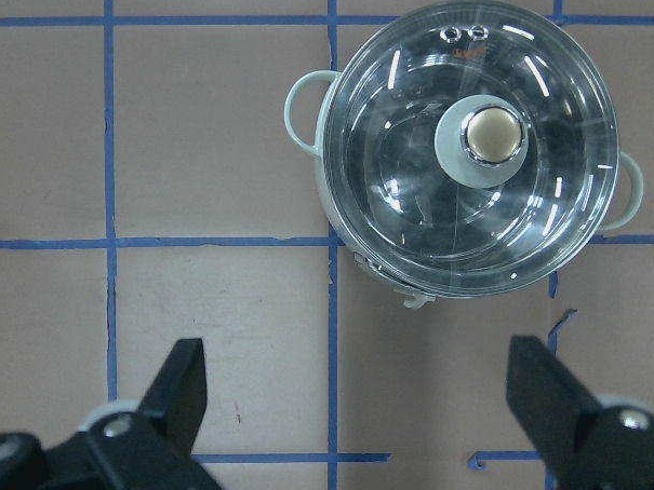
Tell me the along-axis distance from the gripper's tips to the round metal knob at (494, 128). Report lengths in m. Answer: approximately 0.207 meters
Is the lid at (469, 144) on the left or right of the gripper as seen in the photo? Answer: right
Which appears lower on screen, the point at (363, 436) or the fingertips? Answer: the point at (363, 436)
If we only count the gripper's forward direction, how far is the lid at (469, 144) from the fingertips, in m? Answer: approximately 0.206 meters
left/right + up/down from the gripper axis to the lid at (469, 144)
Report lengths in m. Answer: right by 0.087 meters; up by 0.057 meters
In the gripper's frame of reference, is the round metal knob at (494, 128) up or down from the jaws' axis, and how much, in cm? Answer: up by 6.7 centimeters
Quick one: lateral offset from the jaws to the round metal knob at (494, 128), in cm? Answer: right by 10.4 centimeters
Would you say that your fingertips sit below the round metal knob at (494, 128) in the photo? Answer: yes
